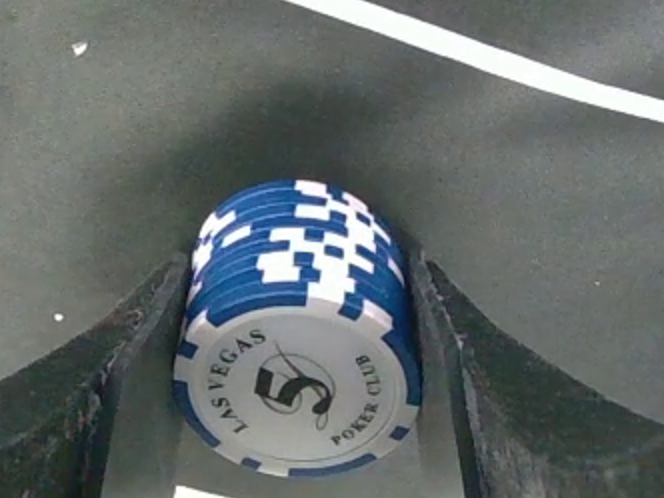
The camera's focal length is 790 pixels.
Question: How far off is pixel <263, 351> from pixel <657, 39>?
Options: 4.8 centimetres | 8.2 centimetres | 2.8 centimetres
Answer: 8.2 centimetres

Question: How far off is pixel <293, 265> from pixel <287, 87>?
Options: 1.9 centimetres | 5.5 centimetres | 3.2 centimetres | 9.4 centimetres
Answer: 3.2 centimetres

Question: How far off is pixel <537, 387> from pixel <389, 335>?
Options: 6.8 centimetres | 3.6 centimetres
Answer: 3.6 centimetres

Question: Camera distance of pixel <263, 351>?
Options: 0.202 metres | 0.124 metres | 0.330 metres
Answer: 0.124 metres

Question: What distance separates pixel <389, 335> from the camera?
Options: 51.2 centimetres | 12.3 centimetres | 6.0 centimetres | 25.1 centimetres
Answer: 12.3 centimetres

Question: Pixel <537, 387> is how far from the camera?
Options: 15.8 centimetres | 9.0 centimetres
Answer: 9.0 centimetres

